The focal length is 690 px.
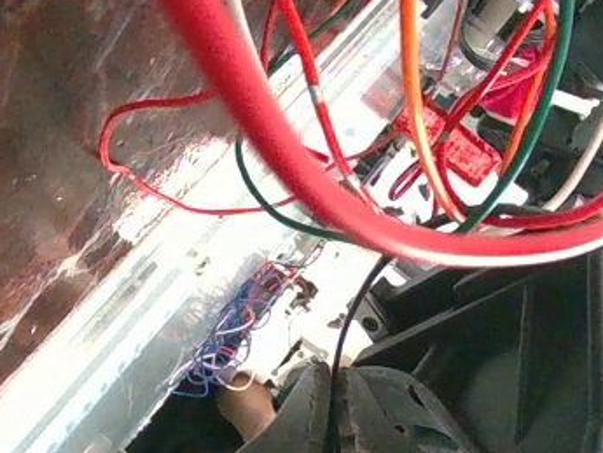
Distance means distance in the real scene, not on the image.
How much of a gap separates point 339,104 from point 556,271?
0.231 m

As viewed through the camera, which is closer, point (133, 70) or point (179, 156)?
point (133, 70)

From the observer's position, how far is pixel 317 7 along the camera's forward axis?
21.7cm

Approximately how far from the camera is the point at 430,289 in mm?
215

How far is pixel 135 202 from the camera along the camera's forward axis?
0.184m

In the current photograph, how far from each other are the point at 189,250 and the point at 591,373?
0.185m

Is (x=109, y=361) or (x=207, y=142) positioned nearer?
(x=207, y=142)

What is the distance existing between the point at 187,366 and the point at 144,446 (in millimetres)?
143

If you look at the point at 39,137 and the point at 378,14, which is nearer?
the point at 39,137

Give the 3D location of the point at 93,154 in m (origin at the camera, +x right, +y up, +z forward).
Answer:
(-0.041, 0.014, 0.138)

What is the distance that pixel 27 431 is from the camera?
0.760ft

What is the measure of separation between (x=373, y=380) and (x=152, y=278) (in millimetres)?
101

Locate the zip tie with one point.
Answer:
(346, 324)

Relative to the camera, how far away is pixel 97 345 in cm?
25.2

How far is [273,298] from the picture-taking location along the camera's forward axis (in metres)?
0.801

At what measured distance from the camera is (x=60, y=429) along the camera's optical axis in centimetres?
27.5

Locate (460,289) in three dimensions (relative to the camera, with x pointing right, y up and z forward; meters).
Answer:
(0.047, -0.019, 0.198)

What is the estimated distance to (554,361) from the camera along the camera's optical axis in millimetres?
157
